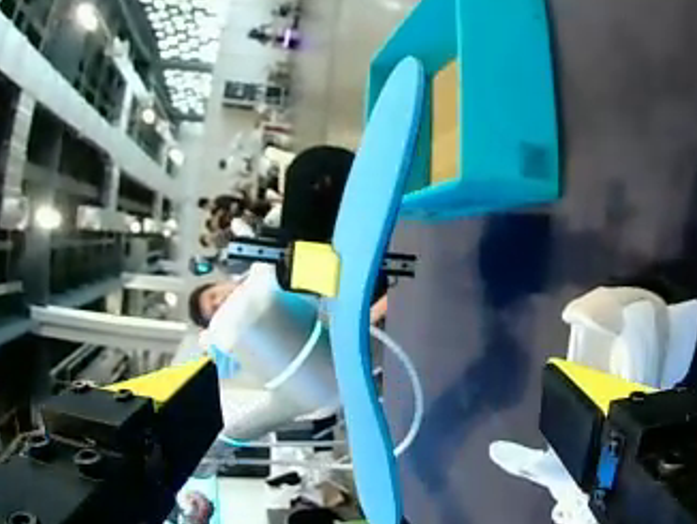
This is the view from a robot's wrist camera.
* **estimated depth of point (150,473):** 3.0 in
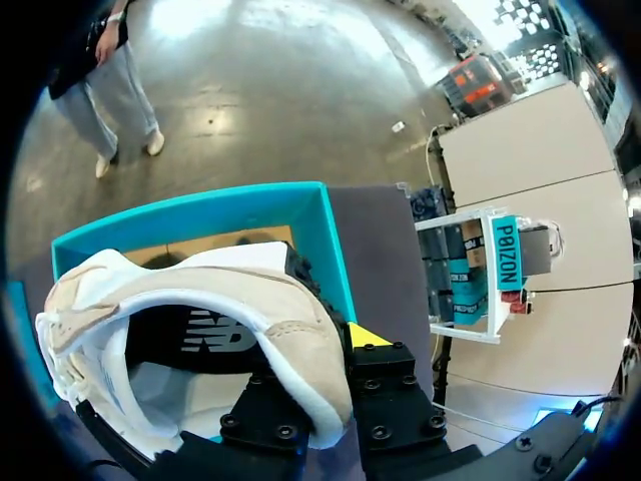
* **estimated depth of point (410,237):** 19.6 in
